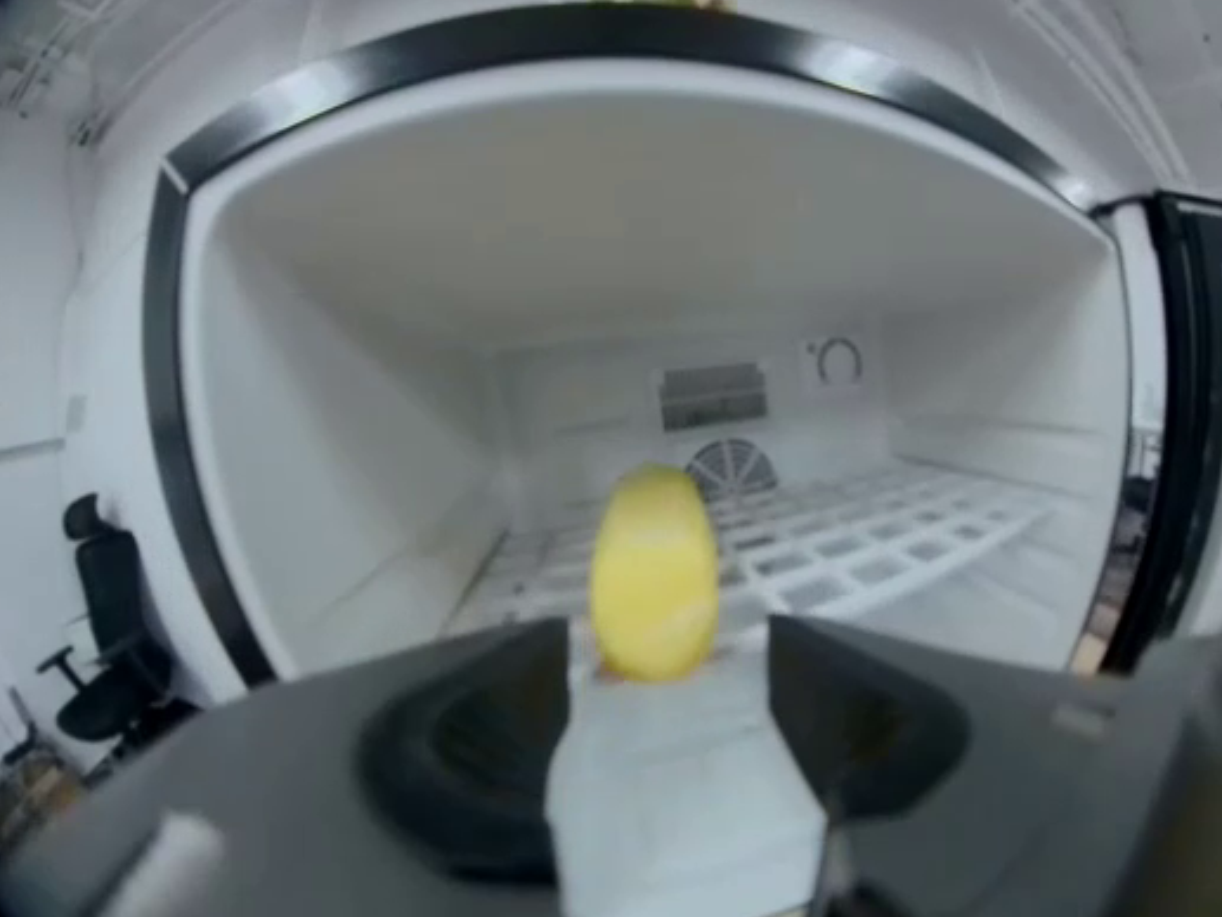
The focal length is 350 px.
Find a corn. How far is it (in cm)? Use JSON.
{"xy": [655, 570], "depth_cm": 11.4}
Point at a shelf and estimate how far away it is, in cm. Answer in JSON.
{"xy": [923, 537], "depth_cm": 16.3}
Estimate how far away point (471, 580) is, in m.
0.16
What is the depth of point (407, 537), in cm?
11.5
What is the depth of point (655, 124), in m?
0.06
